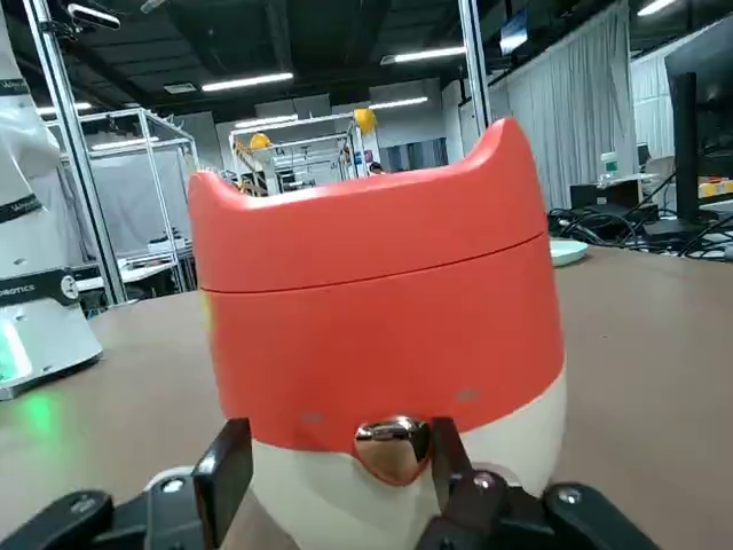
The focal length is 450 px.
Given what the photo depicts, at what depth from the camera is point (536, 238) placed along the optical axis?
0.170m

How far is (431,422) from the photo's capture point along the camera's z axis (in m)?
0.159

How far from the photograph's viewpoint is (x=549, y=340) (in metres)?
0.179

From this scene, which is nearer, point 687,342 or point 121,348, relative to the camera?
point 687,342

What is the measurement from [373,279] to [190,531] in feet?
0.289

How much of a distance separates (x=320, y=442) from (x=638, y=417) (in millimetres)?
243

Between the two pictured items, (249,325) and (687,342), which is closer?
(249,325)

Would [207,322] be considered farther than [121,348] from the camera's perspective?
No

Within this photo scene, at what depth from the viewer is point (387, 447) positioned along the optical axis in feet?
0.510

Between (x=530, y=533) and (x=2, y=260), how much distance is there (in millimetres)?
703

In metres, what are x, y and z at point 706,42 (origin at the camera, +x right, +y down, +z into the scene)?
(0.717, -0.497, 0.938)

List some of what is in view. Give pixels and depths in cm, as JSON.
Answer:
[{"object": "orange rice cooker", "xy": [391, 355], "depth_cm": 15.3}]

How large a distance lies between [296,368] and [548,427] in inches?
4.18

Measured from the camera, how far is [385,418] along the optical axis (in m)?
0.157

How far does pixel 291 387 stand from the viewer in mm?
162

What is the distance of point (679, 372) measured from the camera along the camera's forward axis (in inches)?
13.62

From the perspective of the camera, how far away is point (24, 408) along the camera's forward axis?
21.06 inches

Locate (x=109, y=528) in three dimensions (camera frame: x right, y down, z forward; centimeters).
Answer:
(-5.8, 5.6, 9.8)
